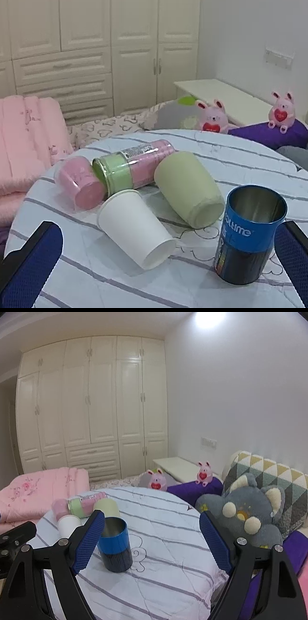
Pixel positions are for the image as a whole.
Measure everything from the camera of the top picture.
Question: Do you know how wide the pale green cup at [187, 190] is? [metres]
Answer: ~0.074 m

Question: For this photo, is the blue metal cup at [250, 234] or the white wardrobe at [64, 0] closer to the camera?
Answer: the blue metal cup

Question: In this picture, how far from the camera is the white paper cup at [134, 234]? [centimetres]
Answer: ~28.3 cm

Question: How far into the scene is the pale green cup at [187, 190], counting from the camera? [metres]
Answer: ~0.350 m

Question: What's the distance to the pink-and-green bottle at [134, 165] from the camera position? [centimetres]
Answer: ~39.9 cm

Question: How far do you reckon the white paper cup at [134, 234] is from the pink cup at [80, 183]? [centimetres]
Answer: ~12.8 cm

